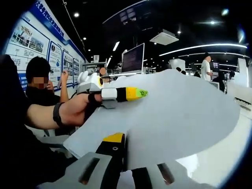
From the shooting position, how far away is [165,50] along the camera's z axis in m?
3.941

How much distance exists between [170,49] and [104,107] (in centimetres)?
506.1

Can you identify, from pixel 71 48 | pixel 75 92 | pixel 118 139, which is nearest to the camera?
pixel 118 139

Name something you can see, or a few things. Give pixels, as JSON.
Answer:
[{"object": "white table", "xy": [220, 165]}]

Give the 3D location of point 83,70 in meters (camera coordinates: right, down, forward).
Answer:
(-2.539, -1.508, 4.280)

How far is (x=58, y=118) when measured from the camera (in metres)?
0.151

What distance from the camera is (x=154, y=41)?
277.3 cm

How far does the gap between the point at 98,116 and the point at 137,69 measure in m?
0.509

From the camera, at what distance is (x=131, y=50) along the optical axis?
67.0cm

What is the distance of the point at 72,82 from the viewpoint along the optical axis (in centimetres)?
270.3

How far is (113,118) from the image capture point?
164 mm

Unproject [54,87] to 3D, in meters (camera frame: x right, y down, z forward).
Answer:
(-1.671, -0.182, 1.405)

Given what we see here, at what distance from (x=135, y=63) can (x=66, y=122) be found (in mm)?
611

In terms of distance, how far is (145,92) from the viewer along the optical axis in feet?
0.589

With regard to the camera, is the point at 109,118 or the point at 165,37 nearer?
the point at 109,118

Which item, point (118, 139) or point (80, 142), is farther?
point (80, 142)

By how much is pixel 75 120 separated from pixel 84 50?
5.123m

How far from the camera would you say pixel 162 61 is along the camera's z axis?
5012 millimetres
